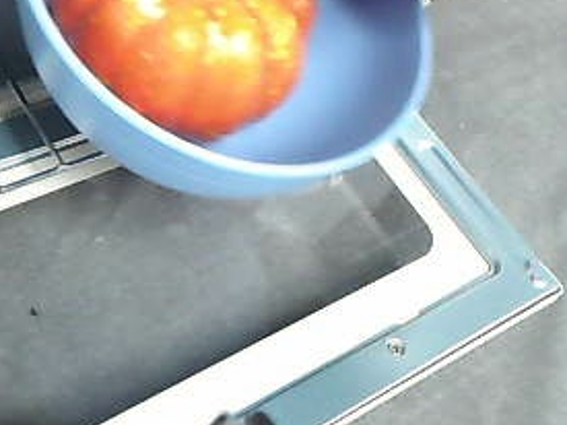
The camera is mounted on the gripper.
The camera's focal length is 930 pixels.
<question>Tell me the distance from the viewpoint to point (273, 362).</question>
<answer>approx. 13.2 inches</answer>
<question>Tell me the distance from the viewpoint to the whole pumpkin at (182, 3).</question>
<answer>approx. 11.8 inches</answer>
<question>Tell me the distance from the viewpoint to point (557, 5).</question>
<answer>approx. 22.4 inches</answer>
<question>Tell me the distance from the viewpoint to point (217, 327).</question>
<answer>approx. 15.1 inches</answer>
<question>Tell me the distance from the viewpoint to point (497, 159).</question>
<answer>approx. 19.1 inches</answer>
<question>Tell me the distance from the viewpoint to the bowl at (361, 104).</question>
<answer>approx. 13.4 inches</answer>
